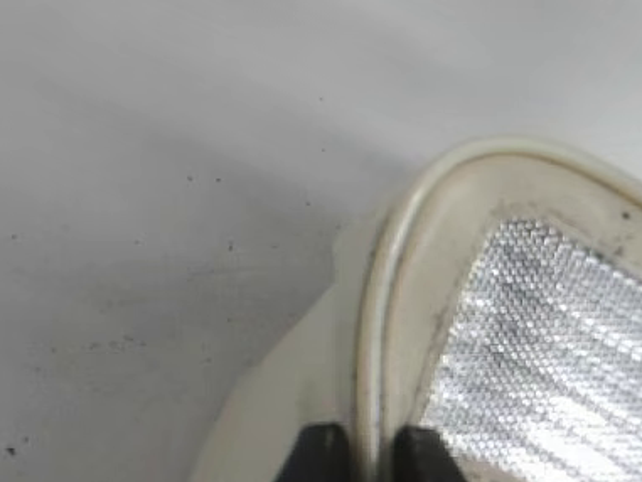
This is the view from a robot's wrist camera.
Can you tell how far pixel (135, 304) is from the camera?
275 mm.

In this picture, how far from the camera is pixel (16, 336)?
263 mm.

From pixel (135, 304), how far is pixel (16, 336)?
37 mm.

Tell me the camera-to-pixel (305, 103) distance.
313 mm.

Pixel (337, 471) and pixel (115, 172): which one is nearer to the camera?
Pixel (337, 471).

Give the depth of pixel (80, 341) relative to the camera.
267 mm.

